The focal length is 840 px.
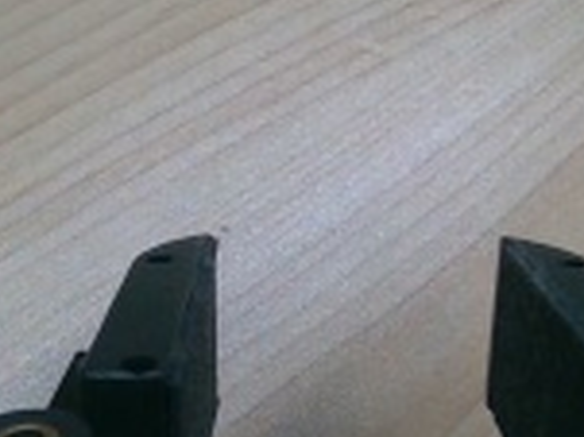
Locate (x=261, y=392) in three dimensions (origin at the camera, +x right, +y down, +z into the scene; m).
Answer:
(-0.005, 0.027, 0.128)

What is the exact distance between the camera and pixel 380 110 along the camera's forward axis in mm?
158

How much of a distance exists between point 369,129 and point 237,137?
0.024 meters

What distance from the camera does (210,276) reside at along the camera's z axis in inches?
3.98

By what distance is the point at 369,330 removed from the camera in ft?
0.441

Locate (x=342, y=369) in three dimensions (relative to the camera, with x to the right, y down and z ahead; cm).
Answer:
(0.8, 2.4, 13.0)

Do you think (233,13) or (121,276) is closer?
(121,276)

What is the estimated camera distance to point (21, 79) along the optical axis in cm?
15.6

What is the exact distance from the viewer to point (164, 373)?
7.2cm

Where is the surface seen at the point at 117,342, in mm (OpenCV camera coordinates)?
(-16, 12, 77)

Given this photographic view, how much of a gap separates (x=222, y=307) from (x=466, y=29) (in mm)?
78

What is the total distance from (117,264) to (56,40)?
0.166 ft

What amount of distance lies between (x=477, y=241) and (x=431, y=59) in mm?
41

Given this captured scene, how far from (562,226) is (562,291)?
63 mm

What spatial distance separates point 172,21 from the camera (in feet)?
0.545

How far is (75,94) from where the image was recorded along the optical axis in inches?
6.09

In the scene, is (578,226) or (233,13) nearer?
(578,226)

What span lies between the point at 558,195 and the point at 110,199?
0.259 feet

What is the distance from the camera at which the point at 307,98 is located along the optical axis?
0.158 m

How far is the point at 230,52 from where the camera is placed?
163 millimetres
